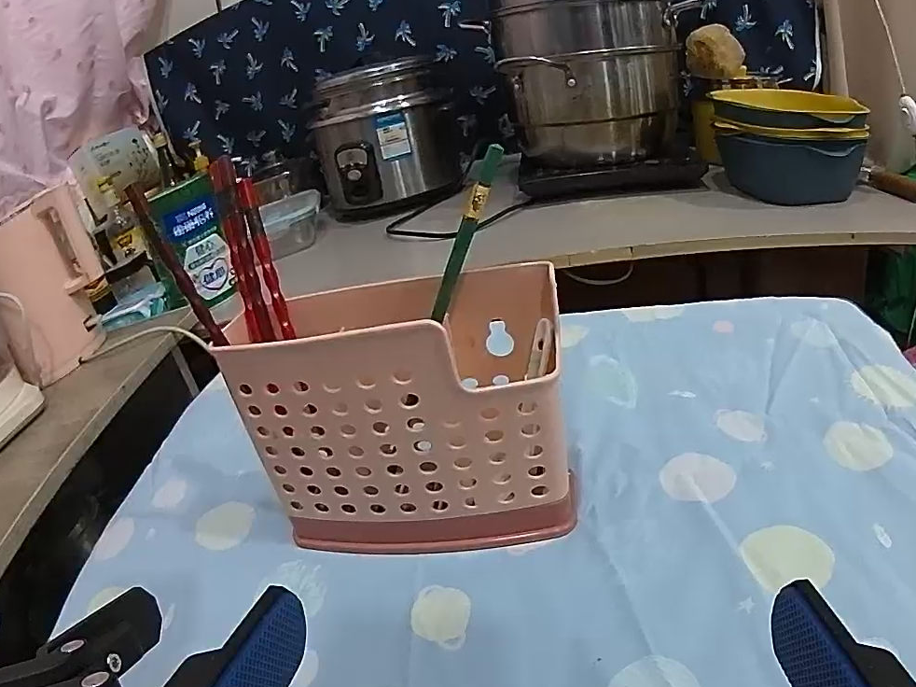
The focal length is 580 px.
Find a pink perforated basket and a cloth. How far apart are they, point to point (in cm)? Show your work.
Pink perforated basket: pixel (387, 437), depth ≈ 29.4 cm
Cloth: pixel (750, 445), depth ≈ 37.3 cm
Offset across the image ≈ 22.1 cm
Depth offset = 37.3 - 29.4 = 7.9 cm
Total distance = sqrt(offset across the image^2 + depth offset^2) = sqrt(22.1^2 + 7.9^2) = 23.5 cm
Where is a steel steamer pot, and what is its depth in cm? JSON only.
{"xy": [584, 28], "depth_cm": 64.7}
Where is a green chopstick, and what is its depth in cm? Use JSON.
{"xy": [491, 154], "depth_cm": 27.4}
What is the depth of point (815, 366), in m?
0.439
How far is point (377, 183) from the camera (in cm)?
85.2
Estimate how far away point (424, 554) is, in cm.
33.7
